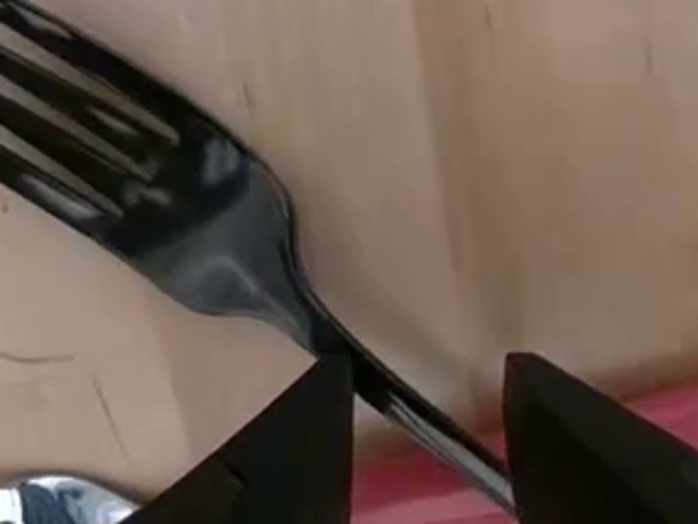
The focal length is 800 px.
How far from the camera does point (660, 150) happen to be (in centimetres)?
10.1

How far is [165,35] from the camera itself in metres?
0.101

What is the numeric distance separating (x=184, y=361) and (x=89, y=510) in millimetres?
32

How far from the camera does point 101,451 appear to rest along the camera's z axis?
126 millimetres

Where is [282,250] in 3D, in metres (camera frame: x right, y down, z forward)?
(-0.009, -0.002, 0.106)

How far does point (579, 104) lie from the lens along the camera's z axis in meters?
0.100

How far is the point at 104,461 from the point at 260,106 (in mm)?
63

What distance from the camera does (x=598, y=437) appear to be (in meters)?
0.078

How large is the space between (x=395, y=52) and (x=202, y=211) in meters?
0.033

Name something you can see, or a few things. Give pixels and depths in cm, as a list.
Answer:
- black fork [148, 204]: 10.6 cm

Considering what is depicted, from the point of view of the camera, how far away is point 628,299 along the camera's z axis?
10.8 cm

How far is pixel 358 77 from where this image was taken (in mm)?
101

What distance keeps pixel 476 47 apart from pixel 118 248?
0.054 meters

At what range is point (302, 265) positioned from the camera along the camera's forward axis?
11.1cm

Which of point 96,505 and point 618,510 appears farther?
point 96,505

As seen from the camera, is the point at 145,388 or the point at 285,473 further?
the point at 145,388

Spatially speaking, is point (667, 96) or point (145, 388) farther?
point (145, 388)

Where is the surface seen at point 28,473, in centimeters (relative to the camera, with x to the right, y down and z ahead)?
(-5.2, 3.4, 12.9)
